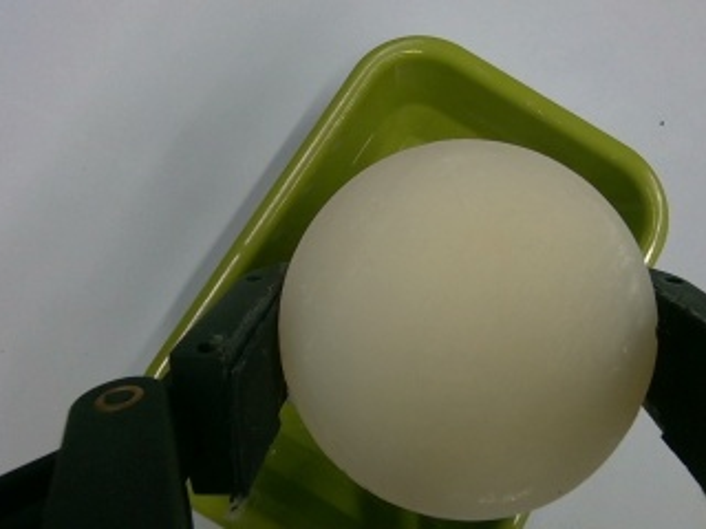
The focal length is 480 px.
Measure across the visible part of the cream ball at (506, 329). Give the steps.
True size ≈ 6.3 cm
Endpoints: (281, 329), (654, 329)
Apparent size = 654 - 281 = 373 px
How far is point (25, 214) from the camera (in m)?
0.15
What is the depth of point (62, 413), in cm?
13.7
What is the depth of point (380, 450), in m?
0.07
